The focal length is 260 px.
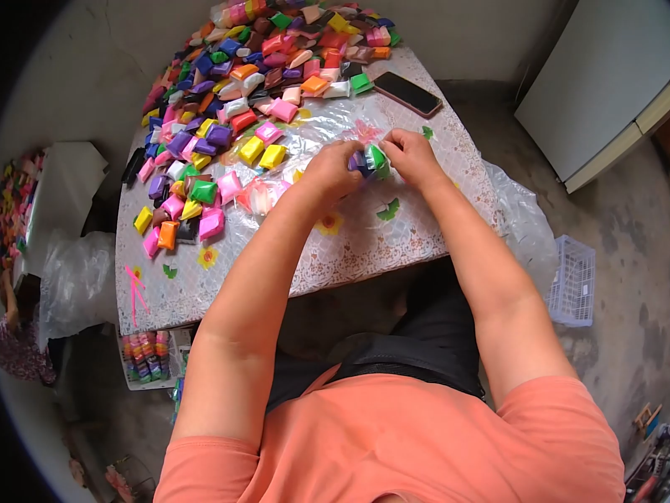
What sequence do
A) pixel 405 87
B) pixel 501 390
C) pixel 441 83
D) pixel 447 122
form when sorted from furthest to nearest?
pixel 441 83
pixel 405 87
pixel 447 122
pixel 501 390

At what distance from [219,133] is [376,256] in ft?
1.469

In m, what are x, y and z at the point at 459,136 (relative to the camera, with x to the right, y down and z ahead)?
(0.266, -0.257, 0.478)

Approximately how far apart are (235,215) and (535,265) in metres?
0.647

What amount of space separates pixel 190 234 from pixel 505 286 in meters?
0.551

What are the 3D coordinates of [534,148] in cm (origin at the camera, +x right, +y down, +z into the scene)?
(127.6, -69.8, 121.2)

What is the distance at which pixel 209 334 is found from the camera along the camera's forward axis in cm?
22.0

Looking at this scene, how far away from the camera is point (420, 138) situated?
1.150ft

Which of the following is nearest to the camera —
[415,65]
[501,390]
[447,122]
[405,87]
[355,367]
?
[501,390]

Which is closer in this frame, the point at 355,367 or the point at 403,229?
the point at 355,367

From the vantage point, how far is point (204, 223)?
0.473 metres

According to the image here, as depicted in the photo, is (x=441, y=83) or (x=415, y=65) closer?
(x=415, y=65)

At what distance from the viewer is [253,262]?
264mm

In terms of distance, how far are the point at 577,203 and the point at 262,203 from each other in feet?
6.109

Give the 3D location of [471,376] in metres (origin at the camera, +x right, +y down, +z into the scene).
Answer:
(0.218, 0.206, 0.343)

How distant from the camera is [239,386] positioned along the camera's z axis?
0.631 ft

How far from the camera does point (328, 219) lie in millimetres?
458

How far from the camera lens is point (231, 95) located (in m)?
0.539

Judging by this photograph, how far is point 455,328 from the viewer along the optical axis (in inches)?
17.13

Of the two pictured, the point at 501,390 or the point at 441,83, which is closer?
the point at 501,390

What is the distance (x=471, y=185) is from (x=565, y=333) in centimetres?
117.8

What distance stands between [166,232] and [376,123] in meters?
0.507

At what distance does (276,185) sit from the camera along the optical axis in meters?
0.429
